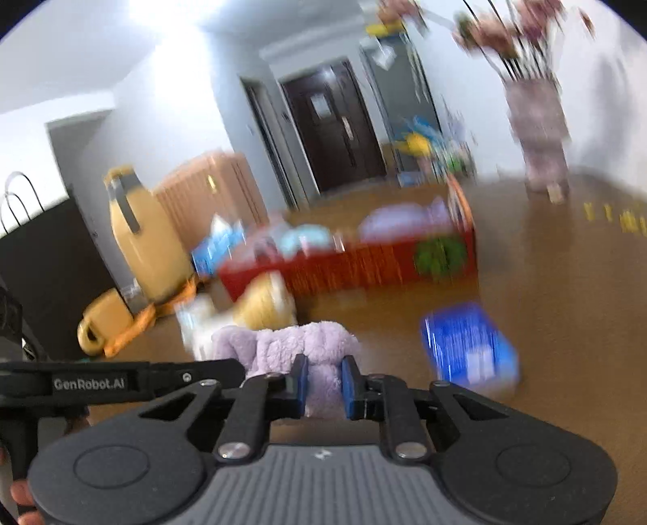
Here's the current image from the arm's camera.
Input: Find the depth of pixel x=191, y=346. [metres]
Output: 0.33
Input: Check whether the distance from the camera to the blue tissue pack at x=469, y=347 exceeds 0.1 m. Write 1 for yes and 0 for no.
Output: 1
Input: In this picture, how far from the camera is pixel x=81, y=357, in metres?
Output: 0.46
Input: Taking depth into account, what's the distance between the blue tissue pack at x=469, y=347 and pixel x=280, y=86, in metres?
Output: 5.14
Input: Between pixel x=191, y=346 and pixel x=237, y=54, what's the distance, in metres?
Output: 4.10
